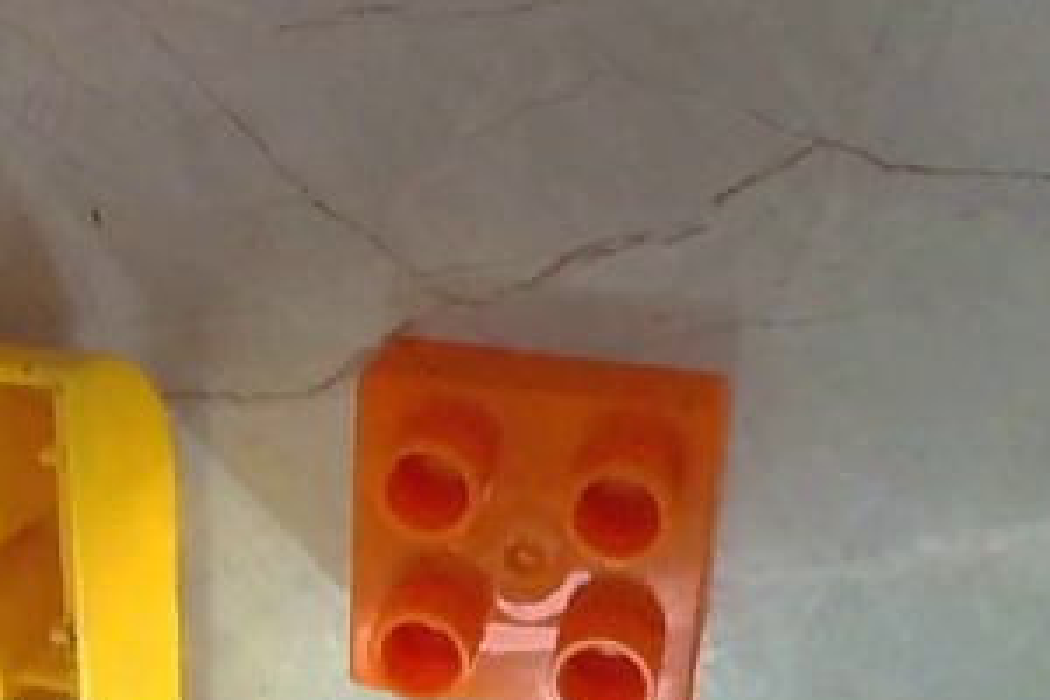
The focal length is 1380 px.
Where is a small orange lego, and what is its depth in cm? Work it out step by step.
Location: (537, 491)
Opposite edges: (354, 514), (709, 554)
Apparent size = √((709 − 354)² + (554 − 514)²) = 357 px
Physical size ≈ 3.2 cm
Depth = focal length × physical size / apparent size = 1380 × 3.2 / 357 = 12.4 cm
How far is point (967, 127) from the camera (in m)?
0.115
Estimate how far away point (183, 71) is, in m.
0.123
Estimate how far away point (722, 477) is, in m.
0.125
